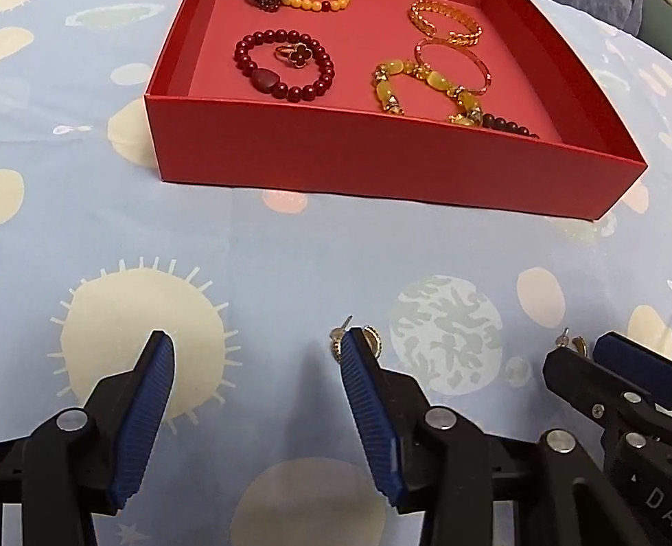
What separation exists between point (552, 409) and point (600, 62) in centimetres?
37.9

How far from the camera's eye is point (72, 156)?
164 mm

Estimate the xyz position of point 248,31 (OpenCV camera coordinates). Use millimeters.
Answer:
(-50, -153, 232)

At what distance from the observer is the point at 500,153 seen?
6.42 inches

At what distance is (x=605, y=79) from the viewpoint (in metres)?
0.32

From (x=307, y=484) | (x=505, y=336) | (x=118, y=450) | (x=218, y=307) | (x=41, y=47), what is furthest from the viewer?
(x=41, y=47)

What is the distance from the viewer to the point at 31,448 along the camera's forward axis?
0.06 metres

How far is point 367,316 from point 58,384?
116 mm

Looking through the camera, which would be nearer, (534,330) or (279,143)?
(279,143)

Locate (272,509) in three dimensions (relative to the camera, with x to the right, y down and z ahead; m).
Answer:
(-0.017, 0.078, 0.122)

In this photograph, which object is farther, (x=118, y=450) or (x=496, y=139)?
(x=496, y=139)

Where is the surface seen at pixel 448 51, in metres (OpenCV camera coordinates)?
(0.087, -0.153, 0.266)

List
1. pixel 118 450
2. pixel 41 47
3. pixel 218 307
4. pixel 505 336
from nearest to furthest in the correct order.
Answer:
pixel 118 450
pixel 218 307
pixel 505 336
pixel 41 47

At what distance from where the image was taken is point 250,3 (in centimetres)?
25.1

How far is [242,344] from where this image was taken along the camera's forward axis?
0.15 metres

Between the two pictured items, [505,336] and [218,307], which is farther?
[505,336]

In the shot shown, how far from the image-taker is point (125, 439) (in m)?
0.07

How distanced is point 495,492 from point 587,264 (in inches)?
6.62

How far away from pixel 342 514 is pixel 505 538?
0.07 meters

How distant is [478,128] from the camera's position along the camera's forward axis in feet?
0.50

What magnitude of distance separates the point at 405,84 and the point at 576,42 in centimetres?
28.3

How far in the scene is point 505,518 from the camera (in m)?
0.13

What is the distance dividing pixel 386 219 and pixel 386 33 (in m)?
0.16
